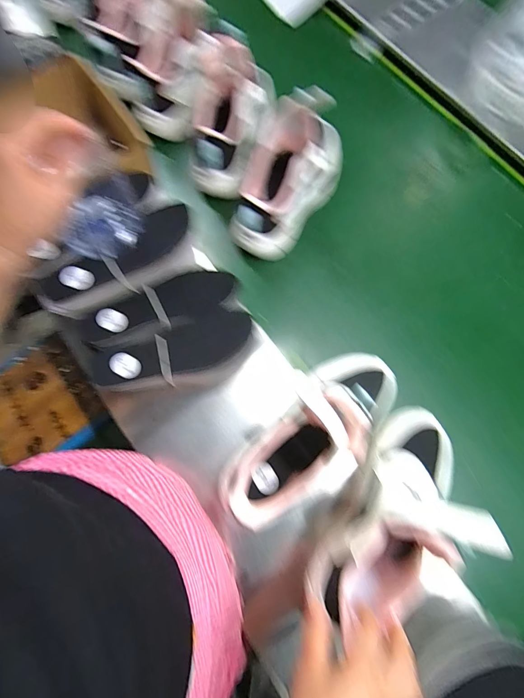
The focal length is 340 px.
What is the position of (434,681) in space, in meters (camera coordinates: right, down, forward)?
(0.160, 0.307, 0.315)

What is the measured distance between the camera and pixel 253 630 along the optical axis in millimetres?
516

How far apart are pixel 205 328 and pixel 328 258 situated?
0.261 m

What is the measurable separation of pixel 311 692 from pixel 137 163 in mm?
609

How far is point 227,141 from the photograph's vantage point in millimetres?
511

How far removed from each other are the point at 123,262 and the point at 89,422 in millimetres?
314

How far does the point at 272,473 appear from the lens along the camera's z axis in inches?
16.36

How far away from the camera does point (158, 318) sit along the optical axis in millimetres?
450

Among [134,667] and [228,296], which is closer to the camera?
[134,667]

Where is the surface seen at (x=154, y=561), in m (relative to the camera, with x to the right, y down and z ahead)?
(-0.080, 0.159, 0.254)

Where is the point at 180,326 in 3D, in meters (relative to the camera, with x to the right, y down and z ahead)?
(-0.108, -0.030, 0.453)

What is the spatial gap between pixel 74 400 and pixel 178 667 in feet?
1.568

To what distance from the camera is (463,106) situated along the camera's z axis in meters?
0.675

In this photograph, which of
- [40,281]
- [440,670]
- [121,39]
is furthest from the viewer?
[121,39]

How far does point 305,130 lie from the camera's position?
18.69 inches

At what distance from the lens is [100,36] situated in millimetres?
566

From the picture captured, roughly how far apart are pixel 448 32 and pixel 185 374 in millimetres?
835

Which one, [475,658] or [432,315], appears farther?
[432,315]

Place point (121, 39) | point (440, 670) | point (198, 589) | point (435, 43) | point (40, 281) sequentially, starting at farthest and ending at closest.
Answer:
1. point (435, 43)
2. point (121, 39)
3. point (40, 281)
4. point (440, 670)
5. point (198, 589)

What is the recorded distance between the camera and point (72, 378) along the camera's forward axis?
1.989ft

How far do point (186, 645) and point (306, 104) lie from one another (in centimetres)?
59.3

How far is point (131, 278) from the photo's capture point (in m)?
0.439
